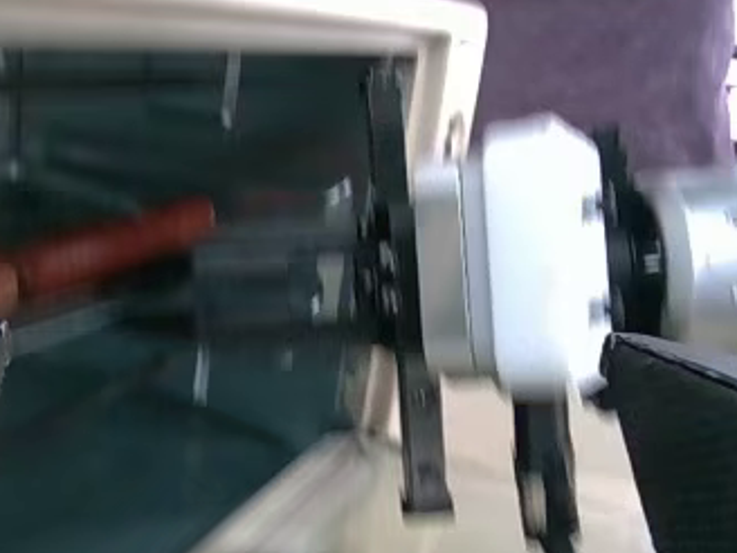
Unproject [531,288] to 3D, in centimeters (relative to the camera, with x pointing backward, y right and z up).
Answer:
(-16.6, 2.9, -0.2)

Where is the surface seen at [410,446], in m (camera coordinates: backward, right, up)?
(-0.215, 0.010, -0.041)

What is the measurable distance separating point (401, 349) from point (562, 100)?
0.73 meters

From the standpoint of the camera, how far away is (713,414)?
0.285ft

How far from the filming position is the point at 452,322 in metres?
0.18

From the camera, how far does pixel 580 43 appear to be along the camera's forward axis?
88.6cm

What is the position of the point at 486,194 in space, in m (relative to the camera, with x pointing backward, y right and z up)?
(-0.167, 0.021, 0.015)

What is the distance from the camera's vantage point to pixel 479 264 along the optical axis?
0.558ft

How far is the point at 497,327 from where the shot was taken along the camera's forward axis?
168mm

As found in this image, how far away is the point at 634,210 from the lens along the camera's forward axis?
0.777ft

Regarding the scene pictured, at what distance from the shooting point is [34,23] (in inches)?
5.41

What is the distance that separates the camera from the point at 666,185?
9.43 inches

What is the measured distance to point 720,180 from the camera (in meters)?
0.24

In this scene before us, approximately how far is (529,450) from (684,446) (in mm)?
95

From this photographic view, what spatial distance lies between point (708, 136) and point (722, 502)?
35.74 inches
